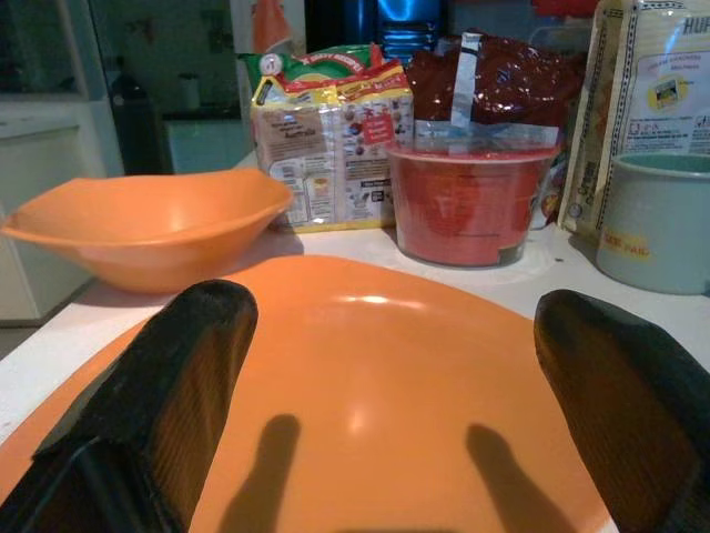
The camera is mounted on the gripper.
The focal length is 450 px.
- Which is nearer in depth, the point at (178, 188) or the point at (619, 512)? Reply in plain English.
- The point at (619, 512) is closest.
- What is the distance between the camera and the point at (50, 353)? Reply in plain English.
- The depth is 24.4 centimeters.
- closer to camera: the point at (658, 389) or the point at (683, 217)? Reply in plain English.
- The point at (658, 389).
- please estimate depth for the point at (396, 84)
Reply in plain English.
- About 40.1 centimeters.
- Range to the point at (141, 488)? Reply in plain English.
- I'd say 5.8 centimeters.
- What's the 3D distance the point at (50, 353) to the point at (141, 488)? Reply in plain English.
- My estimate is 23.4 centimeters.
